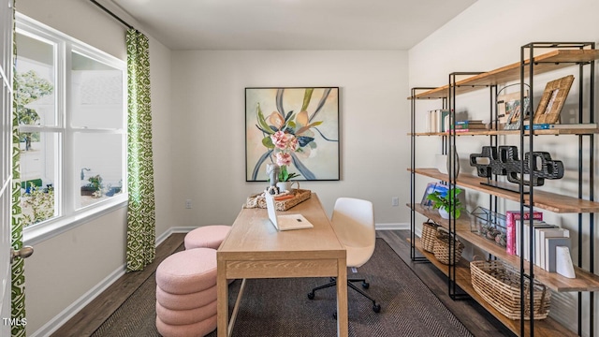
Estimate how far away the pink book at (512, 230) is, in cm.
206.6
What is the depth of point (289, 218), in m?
1.972
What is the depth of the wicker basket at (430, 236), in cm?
320.9
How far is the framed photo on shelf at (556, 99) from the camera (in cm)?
179.3
